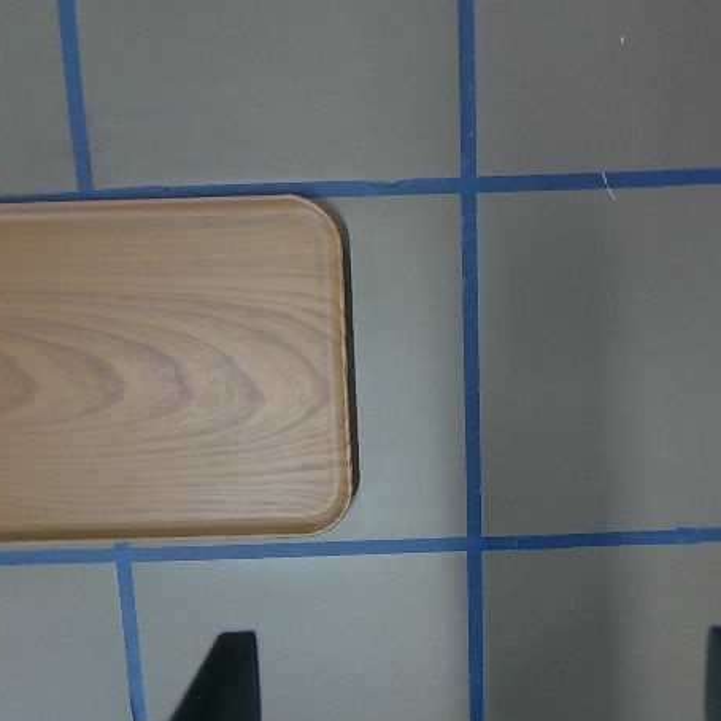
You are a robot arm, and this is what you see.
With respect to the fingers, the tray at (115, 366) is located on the left.
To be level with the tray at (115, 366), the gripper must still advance 12.8in.
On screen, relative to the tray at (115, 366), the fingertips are lower.
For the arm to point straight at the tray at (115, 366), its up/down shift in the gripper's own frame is 1.3in up.
